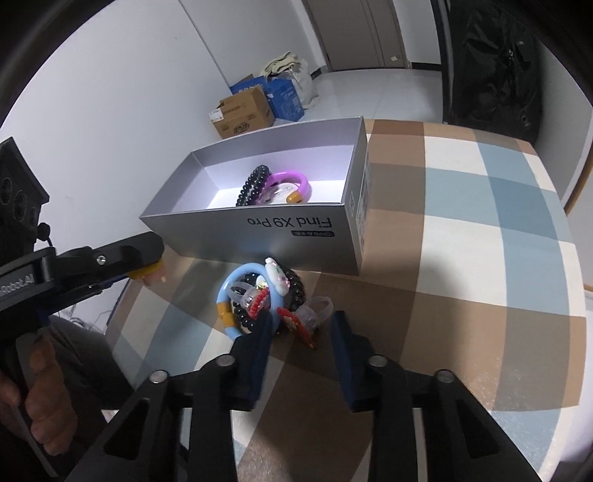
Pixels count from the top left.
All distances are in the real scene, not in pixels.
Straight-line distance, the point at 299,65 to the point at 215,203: 56.1in.
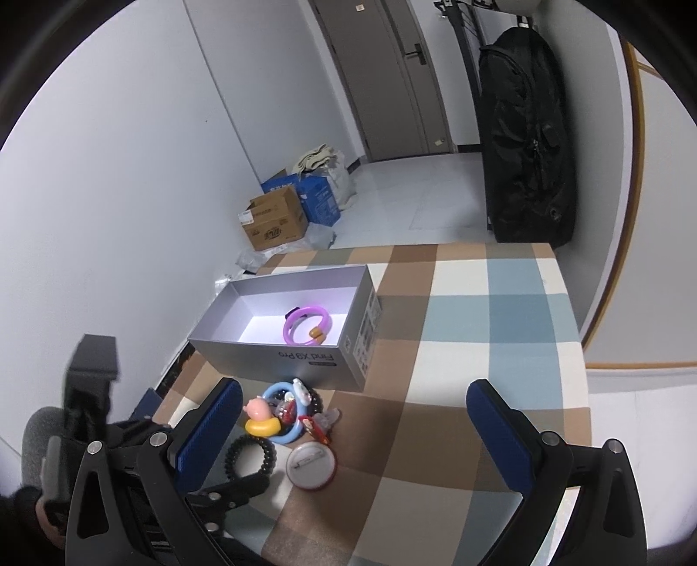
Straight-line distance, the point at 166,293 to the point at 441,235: 47.2in.
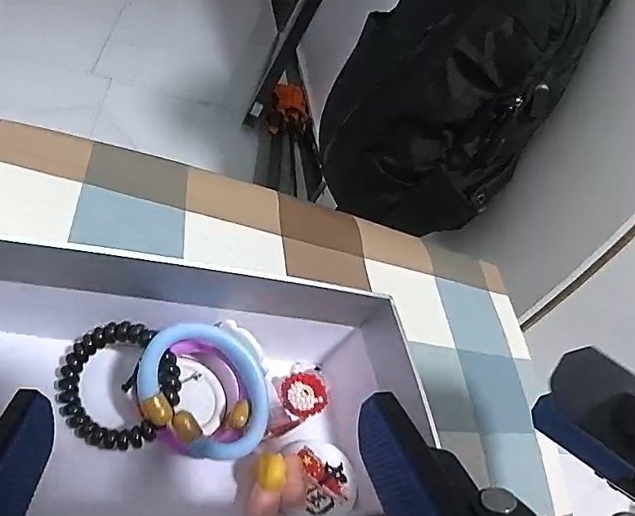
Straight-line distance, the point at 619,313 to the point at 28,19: 56.1in.
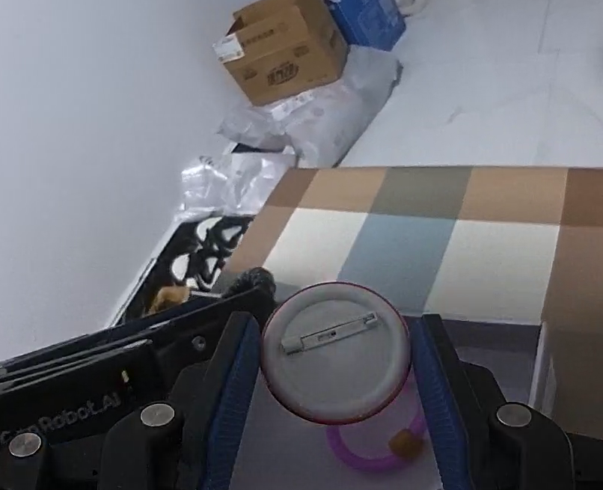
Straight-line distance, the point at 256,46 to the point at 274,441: 38.9in.
